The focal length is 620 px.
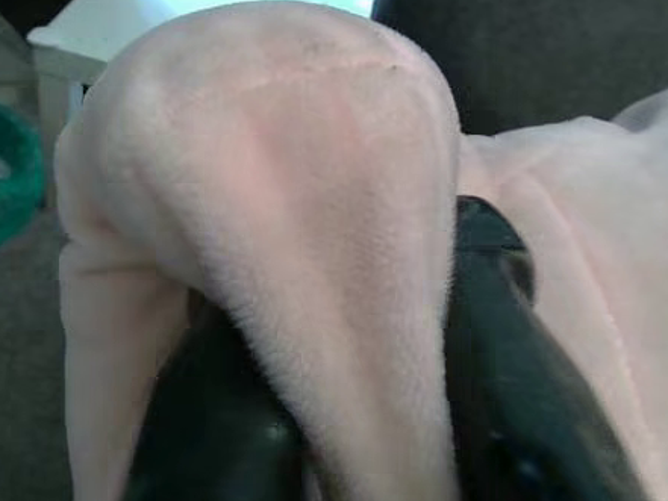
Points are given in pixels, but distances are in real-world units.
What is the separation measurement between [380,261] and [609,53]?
0.542 metres

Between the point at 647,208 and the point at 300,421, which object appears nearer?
the point at 300,421

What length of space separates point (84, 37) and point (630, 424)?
35.97 inches

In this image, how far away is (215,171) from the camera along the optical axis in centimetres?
6.1

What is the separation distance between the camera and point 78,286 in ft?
0.356

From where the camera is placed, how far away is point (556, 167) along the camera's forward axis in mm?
128

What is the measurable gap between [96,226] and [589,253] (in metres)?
0.084

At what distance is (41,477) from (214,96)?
0.777 feet

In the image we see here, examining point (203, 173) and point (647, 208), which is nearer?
point (203, 173)

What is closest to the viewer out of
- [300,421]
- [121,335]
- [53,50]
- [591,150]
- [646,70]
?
[300,421]

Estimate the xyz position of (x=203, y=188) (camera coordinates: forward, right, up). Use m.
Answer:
(0.060, -0.013, 0.006)

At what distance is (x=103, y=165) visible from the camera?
0.064m

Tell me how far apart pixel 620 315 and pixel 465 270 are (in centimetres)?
4.9

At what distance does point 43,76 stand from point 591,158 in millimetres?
889

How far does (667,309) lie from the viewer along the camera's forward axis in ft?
0.362

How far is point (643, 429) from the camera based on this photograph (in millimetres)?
95

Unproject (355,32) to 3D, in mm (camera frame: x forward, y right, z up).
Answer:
(73, 3, 27)

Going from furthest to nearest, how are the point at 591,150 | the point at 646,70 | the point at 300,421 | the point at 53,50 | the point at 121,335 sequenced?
1. the point at 53,50
2. the point at 646,70
3. the point at 591,150
4. the point at 121,335
5. the point at 300,421

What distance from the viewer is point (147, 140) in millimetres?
61

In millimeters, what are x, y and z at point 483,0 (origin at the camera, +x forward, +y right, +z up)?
(531, 132, 220)

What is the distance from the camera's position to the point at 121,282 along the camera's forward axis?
0.334 ft

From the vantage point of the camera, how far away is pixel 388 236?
0.201ft

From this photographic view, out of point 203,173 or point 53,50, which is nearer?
point 203,173
